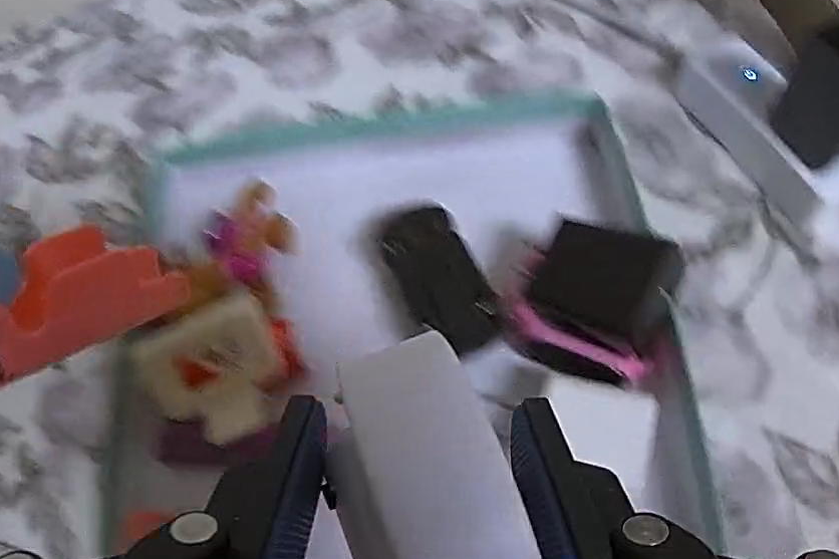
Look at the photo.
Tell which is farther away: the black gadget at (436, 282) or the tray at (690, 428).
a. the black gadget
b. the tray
a.
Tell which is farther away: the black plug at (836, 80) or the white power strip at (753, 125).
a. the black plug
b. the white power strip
b.
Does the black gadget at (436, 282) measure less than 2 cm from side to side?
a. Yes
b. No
b.
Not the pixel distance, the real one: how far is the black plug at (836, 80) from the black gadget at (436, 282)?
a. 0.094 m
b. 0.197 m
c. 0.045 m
b.
